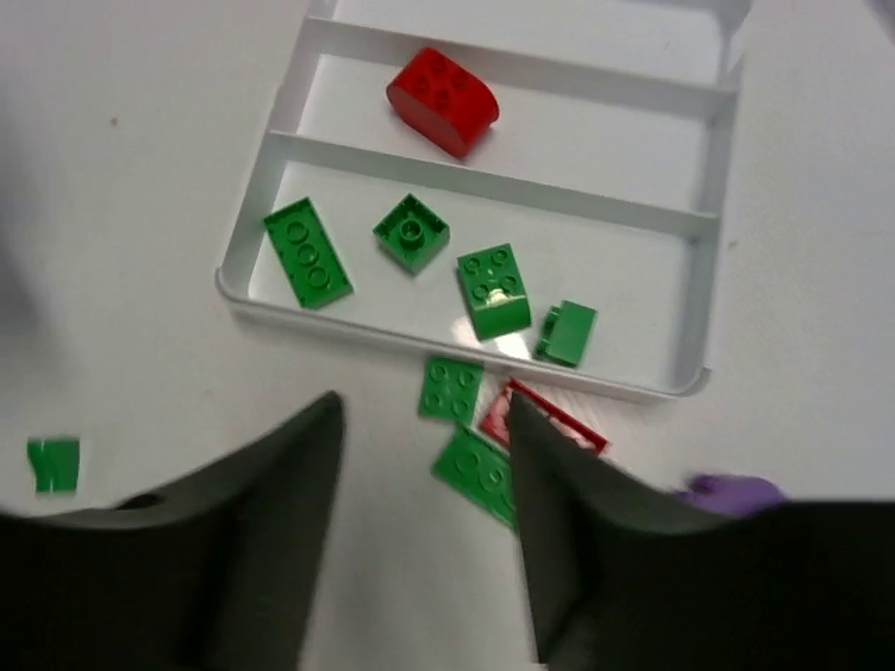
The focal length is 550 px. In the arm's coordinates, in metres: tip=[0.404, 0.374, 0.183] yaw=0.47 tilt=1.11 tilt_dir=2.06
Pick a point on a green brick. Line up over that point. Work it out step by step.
Green brick: at (305, 252)
Going straight down, the gripper lands at: (447, 436)
Offset right in the picture ≈ -0.086 m
Offset up in the picture ≈ 0.107 m
Picture right, in the arm's axes = (cos(yaw), sin(yaw)) = (cos(0.47), sin(0.47)) = (0.892, 0.453)
Picture up, in the arm's axes = (-sin(yaw), cos(yaw)) = (-0.453, 0.892)
Move = offset right × picture right + offset up × picture up = -0.086 × (0.892, 0.453) + 0.107 × (-0.453, 0.892) = (-0.125, 0.056) m
Target = tip + move = (0.404, 0.374) + (-0.125, 0.056) = (0.279, 0.430) m
Distance to move = √((-0.125)² + 0.056²) = 0.137 m
Lined up before moving (within 0.02 m)? 0.137 ≥ 0.02, so no
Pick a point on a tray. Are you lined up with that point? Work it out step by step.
Tray: at (597, 174)
Going straight down, the gripper lands at: (447, 436)
Offset right in the picture ≈ 0.093 m
Offset up in the picture ≈ 0.160 m
Picture right, in the arm's axes = (cos(yaw), sin(yaw)) = (cos(0.47), sin(0.47)) = (0.892, 0.453)
Picture up, in the arm's axes = (-sin(yaw), cos(yaw)) = (-0.453, 0.892)
Move = offset right × picture right + offset up × picture up = 0.093 × (0.892, 0.453) + 0.160 × (-0.453, 0.892) = (0.010, 0.185) m
Target = tip + move = (0.404, 0.374) + (0.010, 0.185) = (0.414, 0.559) m
Distance to move = √(0.010² + 0.185²) = 0.185 m
Lined up (within 0.02 m)? 0.185 ≥ 0.02, so no
